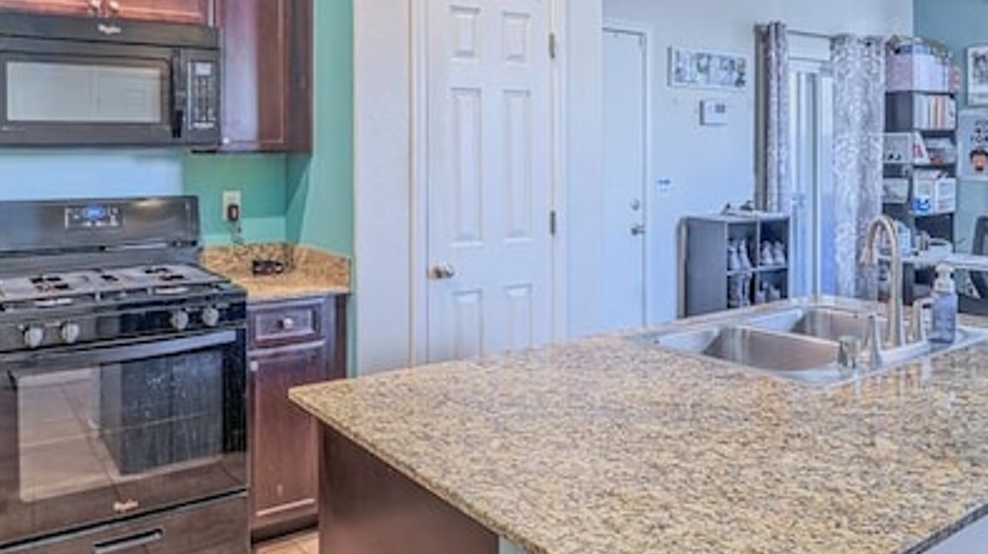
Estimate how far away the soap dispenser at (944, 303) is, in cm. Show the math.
Edges: (944, 263), (944, 344)
Actual size: about 21.1 cm
Size in pixels = 344 - 263 = 81 px
Focal length: about 830 px
Distance = focal length * actual size / size in pixels = 830 * 21.1 / 81 = 216.2 cm
